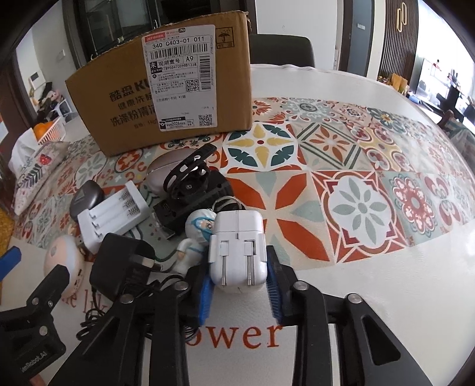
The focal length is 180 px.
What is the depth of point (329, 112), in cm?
25.4
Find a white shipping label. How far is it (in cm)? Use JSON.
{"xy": [180, 63], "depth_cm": 14.3}
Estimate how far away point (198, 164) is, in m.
0.129
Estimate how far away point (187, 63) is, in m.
0.145
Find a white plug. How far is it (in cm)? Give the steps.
Position in the image: (238, 256)
Endpoints: (209, 252), (265, 251)
Apparent size = sqrt((265 - 209)**2 + (252 - 251)**2) = 56 px
Real size ~ 3.0 cm
Distance = focal length * real size / apparent size = 180 * 3.0 / 56 = 9.6 cm
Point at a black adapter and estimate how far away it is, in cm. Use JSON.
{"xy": [124, 262], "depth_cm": 10.7}
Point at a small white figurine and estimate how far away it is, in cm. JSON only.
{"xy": [200, 223], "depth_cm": 12.6}
